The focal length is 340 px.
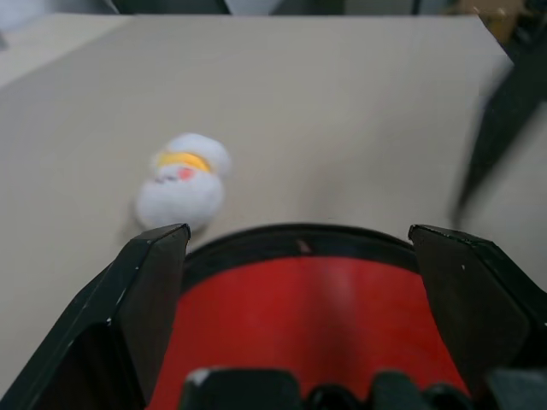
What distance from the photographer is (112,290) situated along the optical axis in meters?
0.063

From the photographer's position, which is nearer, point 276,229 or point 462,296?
point 462,296

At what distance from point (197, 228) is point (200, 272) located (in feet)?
0.141

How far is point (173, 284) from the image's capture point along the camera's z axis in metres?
0.086

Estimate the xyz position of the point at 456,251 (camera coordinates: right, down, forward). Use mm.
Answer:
(43, 10, 79)

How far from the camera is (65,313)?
0.061 metres

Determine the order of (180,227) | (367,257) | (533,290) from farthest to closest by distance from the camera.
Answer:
(367,257)
(180,227)
(533,290)

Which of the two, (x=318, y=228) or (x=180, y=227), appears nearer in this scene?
(x=180, y=227)

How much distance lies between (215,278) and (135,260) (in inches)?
4.08

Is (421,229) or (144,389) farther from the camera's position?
(421,229)

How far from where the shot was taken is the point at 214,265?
0.174 metres

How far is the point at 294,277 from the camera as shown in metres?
0.170

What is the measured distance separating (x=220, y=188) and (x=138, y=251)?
5.56 inches

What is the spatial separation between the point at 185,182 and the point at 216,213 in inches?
1.21

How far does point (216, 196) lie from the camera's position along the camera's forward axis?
209mm

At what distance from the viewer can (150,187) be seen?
20.0cm

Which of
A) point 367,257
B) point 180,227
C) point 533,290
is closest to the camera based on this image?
point 533,290

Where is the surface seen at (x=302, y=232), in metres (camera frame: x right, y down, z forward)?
(0.016, 0.013, 0.183)

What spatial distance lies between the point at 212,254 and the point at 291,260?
0.136ft

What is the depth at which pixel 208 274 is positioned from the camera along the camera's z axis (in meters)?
0.172

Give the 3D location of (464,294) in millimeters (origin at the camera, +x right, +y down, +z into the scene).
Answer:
(43, 19, 75)

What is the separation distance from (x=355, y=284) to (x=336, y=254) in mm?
18

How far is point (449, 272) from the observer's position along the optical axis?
3.21 inches
